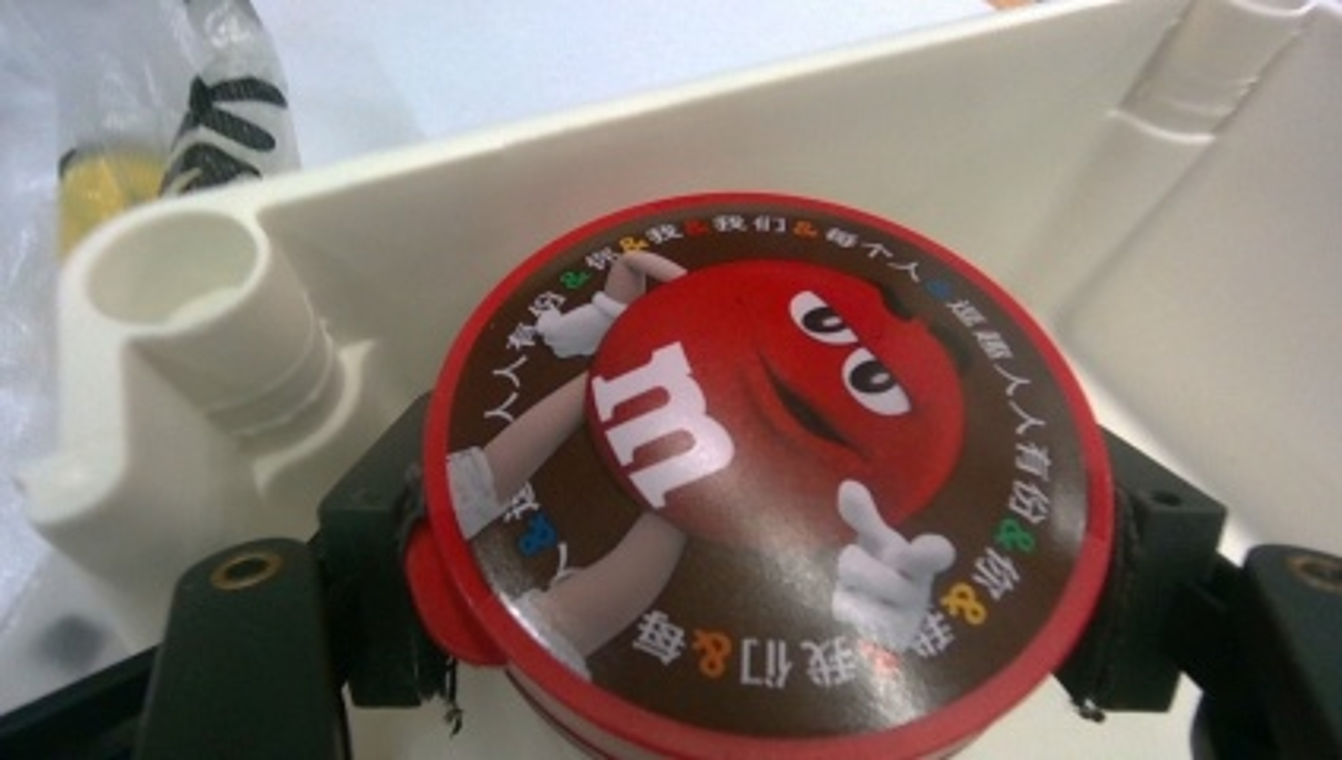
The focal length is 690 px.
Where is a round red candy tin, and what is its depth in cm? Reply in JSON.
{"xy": [761, 546], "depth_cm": 5.3}
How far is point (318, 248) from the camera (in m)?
0.080
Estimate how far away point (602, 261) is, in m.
0.071
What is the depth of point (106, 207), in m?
0.158
